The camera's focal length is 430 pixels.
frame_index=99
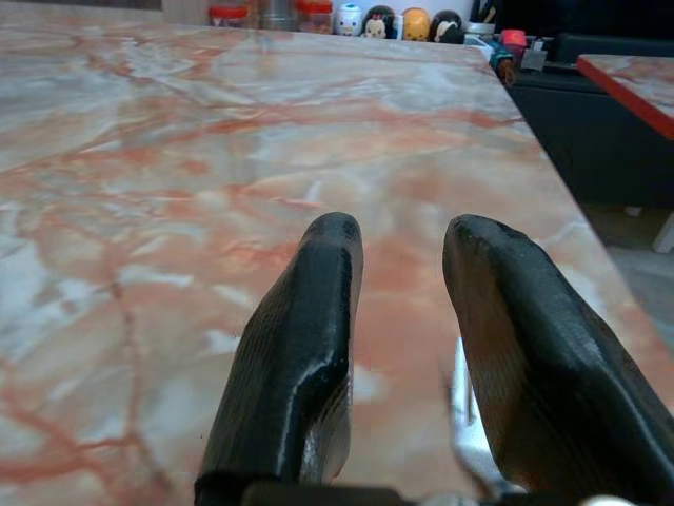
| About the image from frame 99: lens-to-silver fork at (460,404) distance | 6 inches |
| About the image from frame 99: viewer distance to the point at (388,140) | 14 inches |
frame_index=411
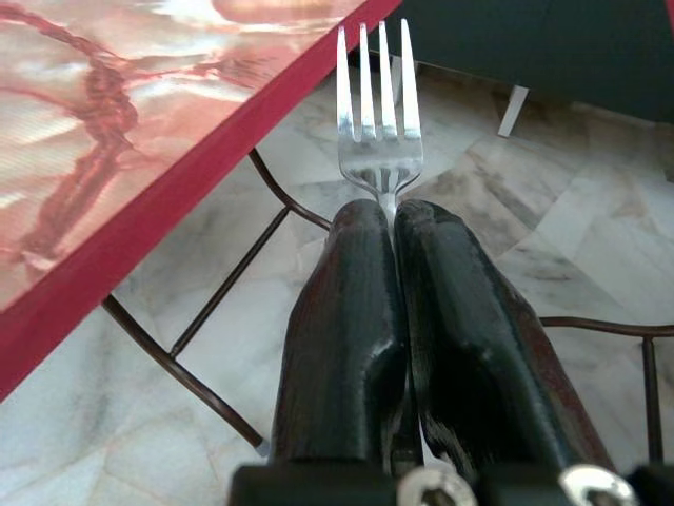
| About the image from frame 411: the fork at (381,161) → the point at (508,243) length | 42 inches |
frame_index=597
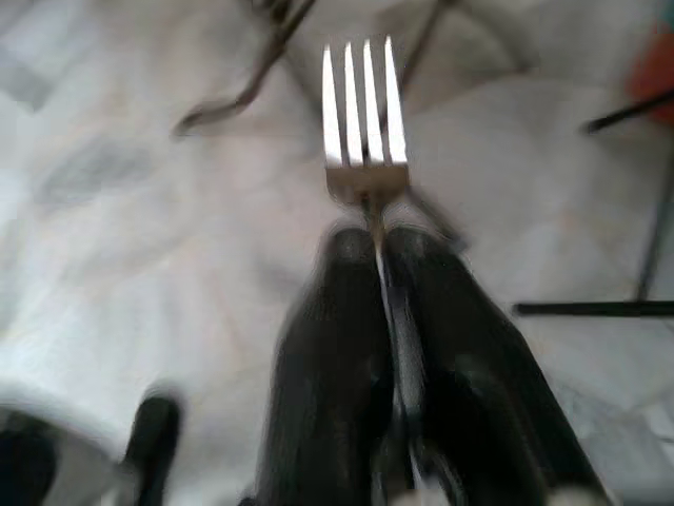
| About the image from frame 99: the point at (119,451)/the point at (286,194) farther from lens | the point at (286,194) |
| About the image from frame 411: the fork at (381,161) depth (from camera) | 5 inches |
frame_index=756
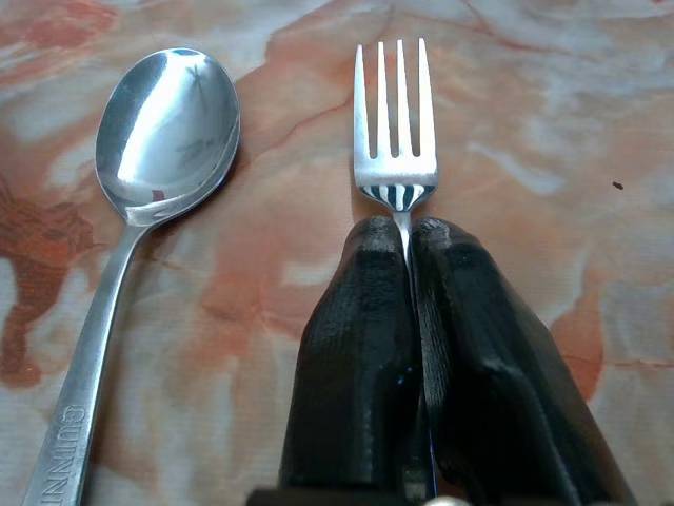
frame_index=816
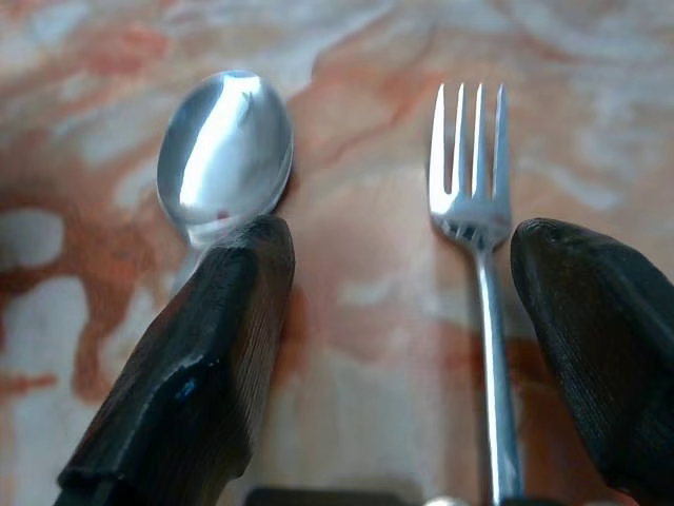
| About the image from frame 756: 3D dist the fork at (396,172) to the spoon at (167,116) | 3 inches |
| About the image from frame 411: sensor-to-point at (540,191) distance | 48 inches |
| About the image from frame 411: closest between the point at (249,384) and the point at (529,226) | the point at (249,384) |
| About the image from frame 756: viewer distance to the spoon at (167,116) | 6 inches |
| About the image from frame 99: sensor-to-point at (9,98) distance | 16 inches |
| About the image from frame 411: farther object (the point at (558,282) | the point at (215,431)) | the point at (558,282) |
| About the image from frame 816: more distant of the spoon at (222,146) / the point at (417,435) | the spoon at (222,146) |
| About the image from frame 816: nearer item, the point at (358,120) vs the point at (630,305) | the point at (630,305) |
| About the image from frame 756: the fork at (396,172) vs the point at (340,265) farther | the fork at (396,172) |
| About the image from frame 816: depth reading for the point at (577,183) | 5 inches |
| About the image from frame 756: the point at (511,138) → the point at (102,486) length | 6 inches |
